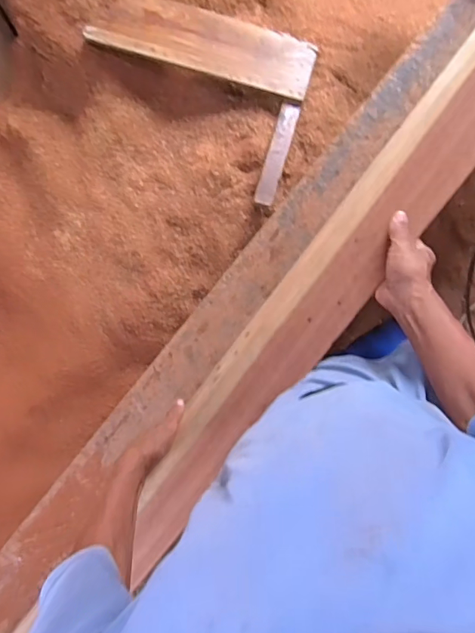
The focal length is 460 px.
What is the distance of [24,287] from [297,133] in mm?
605

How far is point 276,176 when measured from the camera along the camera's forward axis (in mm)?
791

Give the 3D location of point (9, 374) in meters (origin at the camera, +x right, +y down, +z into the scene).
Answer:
(-0.485, 0.124, 0.991)

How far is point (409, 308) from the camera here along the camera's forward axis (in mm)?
566

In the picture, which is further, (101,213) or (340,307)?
(101,213)

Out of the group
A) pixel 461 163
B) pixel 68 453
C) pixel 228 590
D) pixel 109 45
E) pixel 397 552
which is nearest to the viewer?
pixel 397 552

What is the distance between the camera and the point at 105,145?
34.34 inches

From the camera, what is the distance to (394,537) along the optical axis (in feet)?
0.787

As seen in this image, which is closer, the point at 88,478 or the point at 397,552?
the point at 397,552

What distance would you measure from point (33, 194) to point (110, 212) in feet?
0.575

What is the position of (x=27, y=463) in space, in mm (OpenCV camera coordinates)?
(-469, 331, 1041)

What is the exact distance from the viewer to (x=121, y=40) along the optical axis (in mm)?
814

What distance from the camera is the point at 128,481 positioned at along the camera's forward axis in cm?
61.6

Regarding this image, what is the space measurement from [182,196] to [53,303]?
33.2 cm

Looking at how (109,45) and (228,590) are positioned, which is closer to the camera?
(228,590)

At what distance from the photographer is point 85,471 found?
858 millimetres

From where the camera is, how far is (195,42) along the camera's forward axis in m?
0.806

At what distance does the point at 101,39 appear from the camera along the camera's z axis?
2.669 ft

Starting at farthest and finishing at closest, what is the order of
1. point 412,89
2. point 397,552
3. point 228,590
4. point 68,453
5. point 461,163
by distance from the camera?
point 68,453
point 412,89
point 461,163
point 228,590
point 397,552

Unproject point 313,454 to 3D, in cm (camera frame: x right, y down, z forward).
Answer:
(6.3, 11.4, 37.3)

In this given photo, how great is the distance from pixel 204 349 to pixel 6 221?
0.488 meters

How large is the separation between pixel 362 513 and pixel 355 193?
48.0 centimetres

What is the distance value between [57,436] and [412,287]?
0.779 metres
